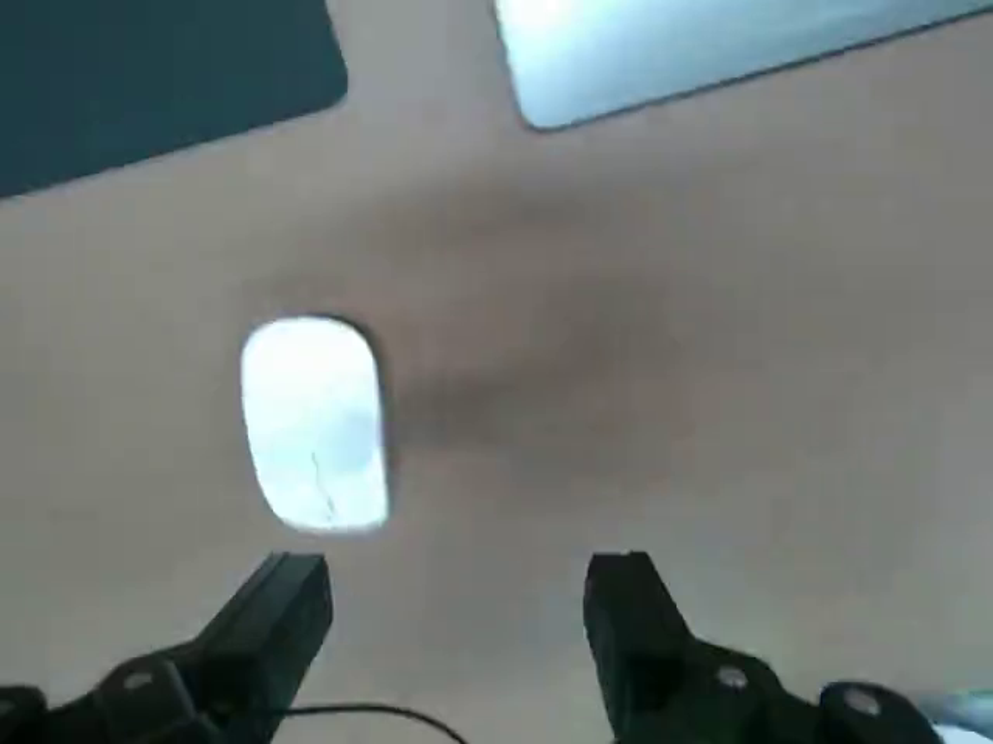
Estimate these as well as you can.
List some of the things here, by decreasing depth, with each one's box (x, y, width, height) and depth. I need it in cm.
1. white computer mouse: [240, 316, 149, 216]; 26.4 cm
2. dark green mat: [0, 0, 348, 197]; 21.7 cm
3. silver laptop: [495, 0, 498, 129]; 21.0 cm

